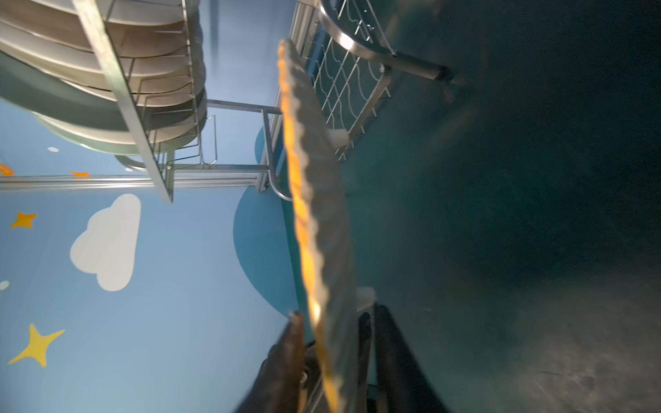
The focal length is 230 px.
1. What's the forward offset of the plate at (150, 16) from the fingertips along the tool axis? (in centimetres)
18 cm along the approach axis.
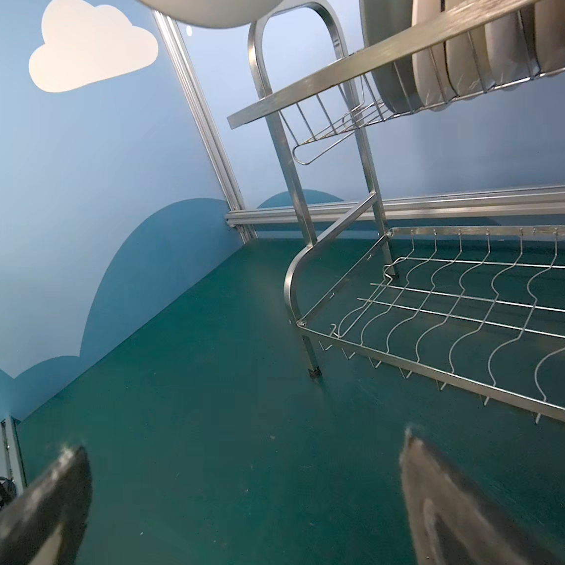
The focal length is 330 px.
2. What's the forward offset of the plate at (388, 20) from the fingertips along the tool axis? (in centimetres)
20 cm along the approach axis.
